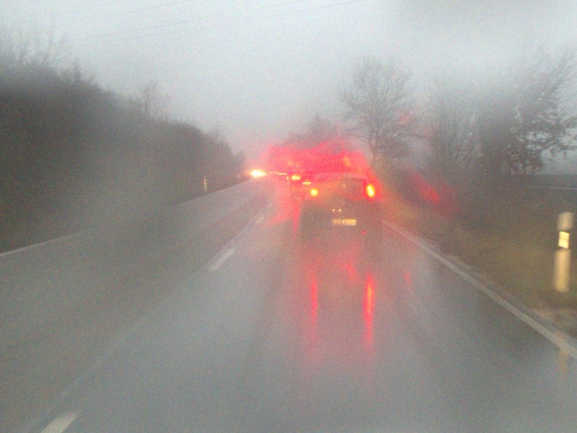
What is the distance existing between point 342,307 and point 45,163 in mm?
21399

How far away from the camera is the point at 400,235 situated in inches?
709

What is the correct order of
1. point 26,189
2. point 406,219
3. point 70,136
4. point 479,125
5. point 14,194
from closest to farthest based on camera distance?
point 406,219
point 14,194
point 26,189
point 479,125
point 70,136

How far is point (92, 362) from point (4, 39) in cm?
2521

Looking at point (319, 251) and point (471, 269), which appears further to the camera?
point (319, 251)

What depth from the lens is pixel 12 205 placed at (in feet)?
92.5

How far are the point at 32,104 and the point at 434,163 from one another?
22523 millimetres

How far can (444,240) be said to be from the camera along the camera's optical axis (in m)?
19.9

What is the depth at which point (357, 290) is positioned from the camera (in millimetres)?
17739

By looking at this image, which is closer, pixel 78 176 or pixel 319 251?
pixel 319 251

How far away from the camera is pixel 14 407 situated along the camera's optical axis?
6.14m

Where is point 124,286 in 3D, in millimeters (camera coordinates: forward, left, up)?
(12019, 2122, -863)

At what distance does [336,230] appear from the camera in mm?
17696

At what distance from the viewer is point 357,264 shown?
1773cm

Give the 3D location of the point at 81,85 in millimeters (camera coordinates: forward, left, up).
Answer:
(45562, 10215, 6165)

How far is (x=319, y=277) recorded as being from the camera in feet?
58.2

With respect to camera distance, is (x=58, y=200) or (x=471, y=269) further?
(x=58, y=200)

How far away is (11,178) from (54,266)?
61.3 ft

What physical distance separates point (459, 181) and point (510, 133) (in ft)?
31.4

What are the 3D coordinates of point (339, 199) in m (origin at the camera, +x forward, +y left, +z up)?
(17.78, -0.99, 0.31)

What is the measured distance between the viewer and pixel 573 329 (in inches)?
362

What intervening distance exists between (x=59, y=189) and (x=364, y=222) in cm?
2112

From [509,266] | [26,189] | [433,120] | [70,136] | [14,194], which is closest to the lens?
[509,266]
